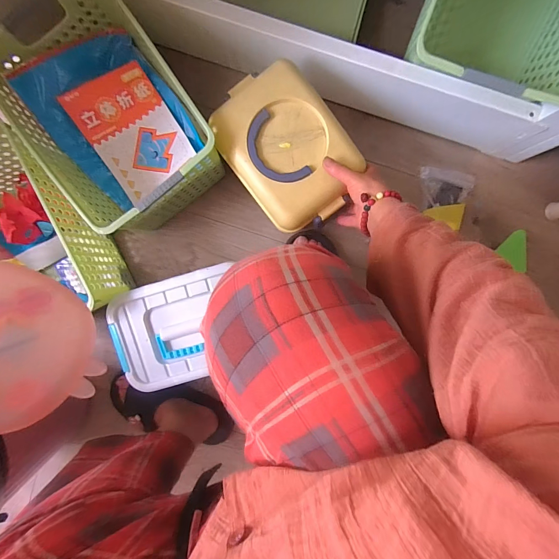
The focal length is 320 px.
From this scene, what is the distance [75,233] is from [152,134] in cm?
20.7

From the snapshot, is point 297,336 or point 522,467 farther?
point 297,336

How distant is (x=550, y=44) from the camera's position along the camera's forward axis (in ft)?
1.518

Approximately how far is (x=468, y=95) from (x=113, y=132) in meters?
0.561

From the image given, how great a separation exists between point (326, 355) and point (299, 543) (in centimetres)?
10.1

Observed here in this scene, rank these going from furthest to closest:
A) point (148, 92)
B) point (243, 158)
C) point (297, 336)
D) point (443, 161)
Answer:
point (443, 161) → point (148, 92) → point (243, 158) → point (297, 336)

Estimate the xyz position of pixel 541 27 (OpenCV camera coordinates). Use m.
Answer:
(0.390, -0.375, 0.485)

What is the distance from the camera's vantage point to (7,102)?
449 mm

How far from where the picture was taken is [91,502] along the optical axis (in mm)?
324

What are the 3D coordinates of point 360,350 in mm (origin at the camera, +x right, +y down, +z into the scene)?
(54, 48, 212)

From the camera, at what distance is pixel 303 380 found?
0.663 feet

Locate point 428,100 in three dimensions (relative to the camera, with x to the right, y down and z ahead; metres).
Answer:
(0.258, -0.309, 0.559)

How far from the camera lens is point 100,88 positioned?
51.3 cm

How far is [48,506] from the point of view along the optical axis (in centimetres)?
32.5

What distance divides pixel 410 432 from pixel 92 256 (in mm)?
510

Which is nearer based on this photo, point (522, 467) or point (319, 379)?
point (522, 467)

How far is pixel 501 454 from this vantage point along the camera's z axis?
136mm

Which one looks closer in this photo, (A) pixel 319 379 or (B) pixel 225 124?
(A) pixel 319 379

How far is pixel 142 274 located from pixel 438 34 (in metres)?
0.654

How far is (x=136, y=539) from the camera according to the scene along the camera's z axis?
306 millimetres

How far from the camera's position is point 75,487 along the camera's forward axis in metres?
0.353

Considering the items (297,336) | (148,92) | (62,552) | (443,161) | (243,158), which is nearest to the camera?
(297,336)

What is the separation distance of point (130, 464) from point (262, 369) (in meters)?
0.324
